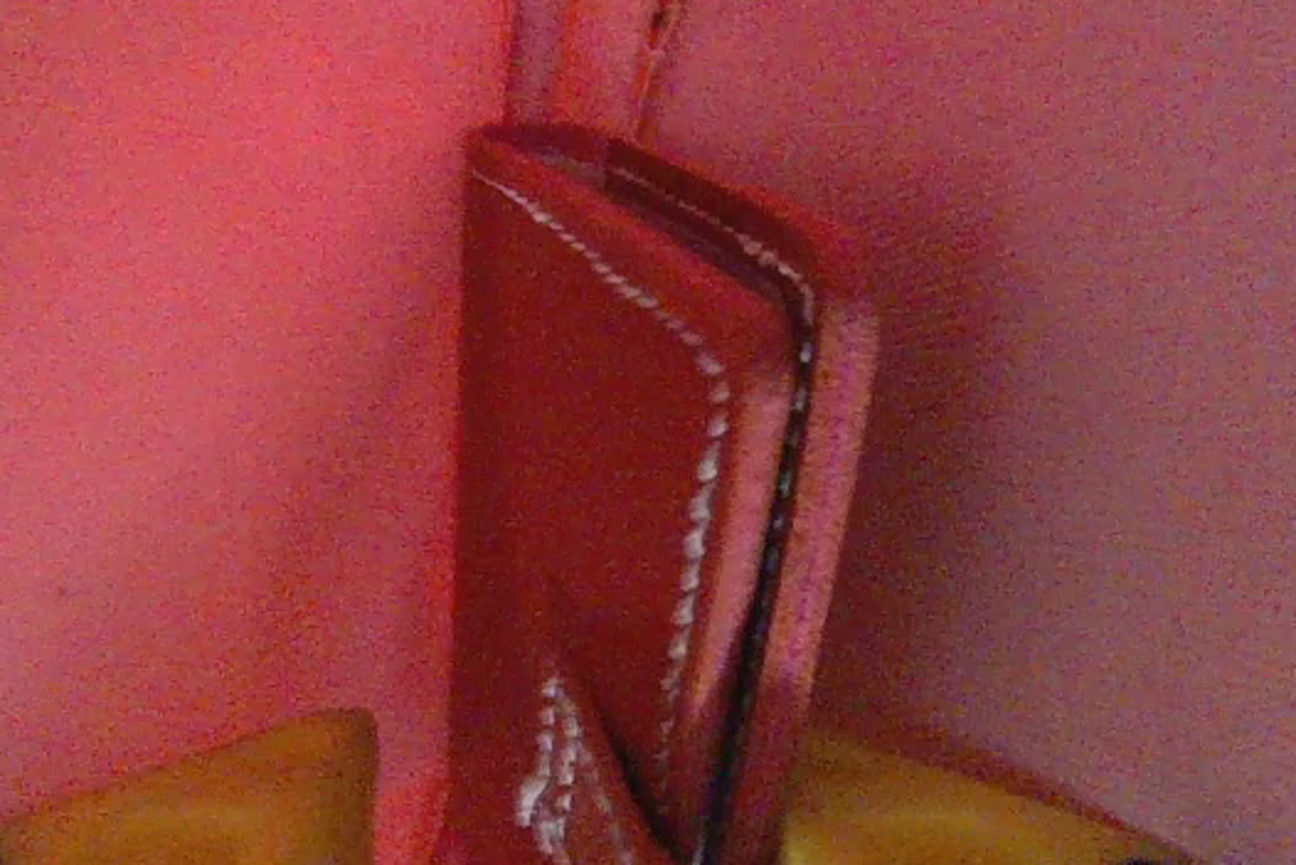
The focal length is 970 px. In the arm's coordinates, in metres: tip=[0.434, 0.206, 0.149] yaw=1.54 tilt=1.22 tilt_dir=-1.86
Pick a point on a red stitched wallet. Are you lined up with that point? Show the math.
Red stitched wallet: at (617, 553)
Going straight down, the gripper lands at: (556, 755)
Offset right in the image ≈ 0.016 m
Offset up in the image ≈ 0.028 m
Image right, in the arm's axes = (cos(yaw), sin(yaw)) = (cos(1.54), sin(1.54)) = (0.031, 1.000)
Image up, in the arm's axes = (-sin(yaw), cos(yaw)) = (-1.000, 0.031)
Move = offset right × image right + offset up × image up = 0.016 × (0.031, 1.000) + 0.028 × (-1.000, 0.031) = (-0.028, 0.017) m
New position = tip + move = (0.434, 0.206) + (-0.028, 0.017) = (0.406, 0.223) m
Length of the move = √((-0.028)² + 0.017²) = 0.033 m
Lined up (within 0.02 m)? 0.033 ≥ 0.02, so no
